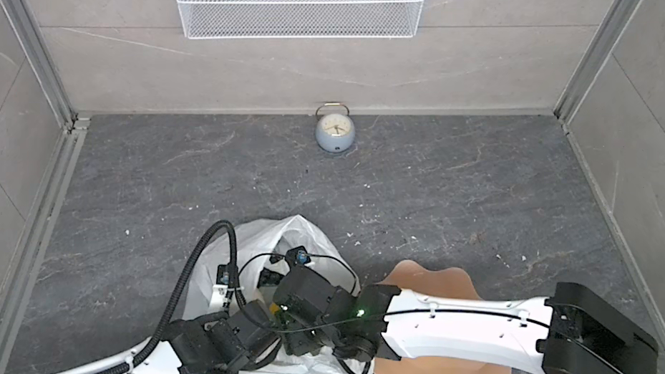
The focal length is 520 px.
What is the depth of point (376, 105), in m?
1.260
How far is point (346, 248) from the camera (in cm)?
100.7
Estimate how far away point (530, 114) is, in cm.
124.3
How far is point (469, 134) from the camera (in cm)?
119.8
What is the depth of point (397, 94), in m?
1.225
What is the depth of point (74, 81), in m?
1.194
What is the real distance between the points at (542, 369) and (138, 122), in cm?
99.7
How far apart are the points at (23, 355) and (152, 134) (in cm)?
51.8
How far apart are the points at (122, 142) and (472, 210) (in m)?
0.770
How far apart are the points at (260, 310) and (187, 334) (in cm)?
9.4
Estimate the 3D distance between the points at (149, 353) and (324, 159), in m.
0.666
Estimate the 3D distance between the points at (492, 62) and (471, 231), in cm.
39.1
